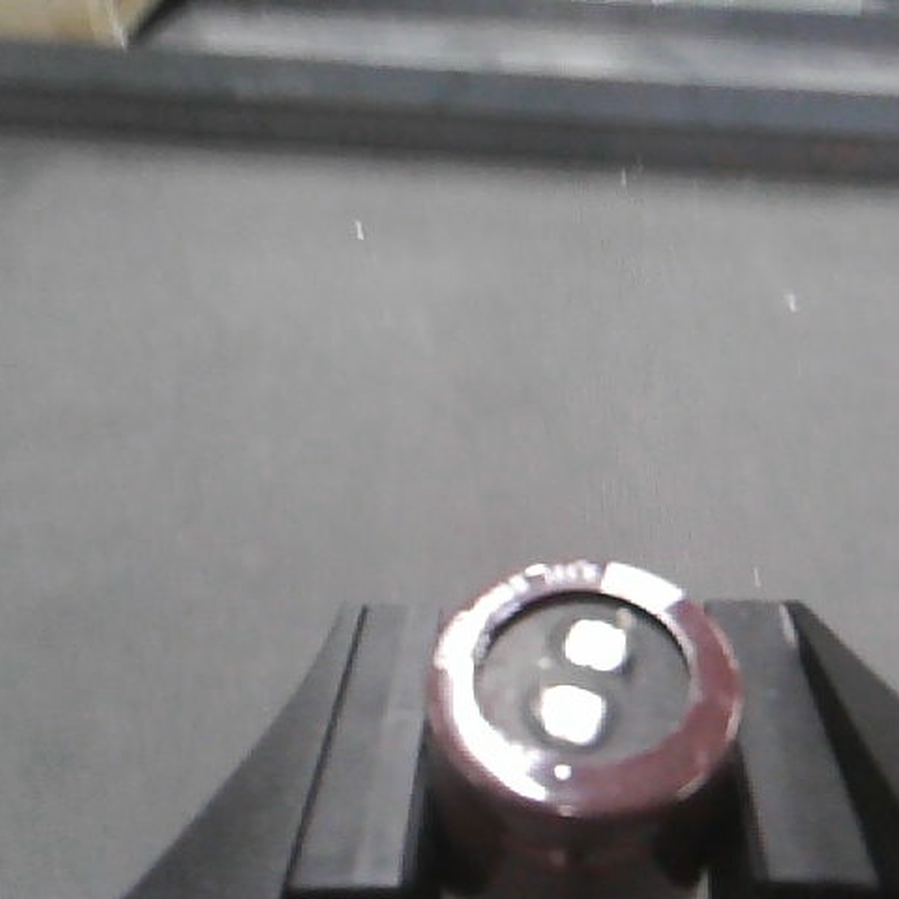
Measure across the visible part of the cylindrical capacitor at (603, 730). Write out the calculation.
Real size ≈ 2.8 cm
Endpoints: (431, 730), (735, 730)
Apparent size = 735 − 431 = 304 px
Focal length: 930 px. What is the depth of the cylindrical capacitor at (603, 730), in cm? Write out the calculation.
Distance from the camera = focal length × real size / apparent size = 930 × 2.8 / 304 = 8.6 cm
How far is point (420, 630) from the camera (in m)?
0.097
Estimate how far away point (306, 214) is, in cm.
68.1
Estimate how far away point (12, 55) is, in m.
0.679
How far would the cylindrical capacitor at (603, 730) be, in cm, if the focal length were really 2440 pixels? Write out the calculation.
Distance from the camera = focal length × real size / apparent size = 2440 × 2.8 / 304 = 22.5 cm
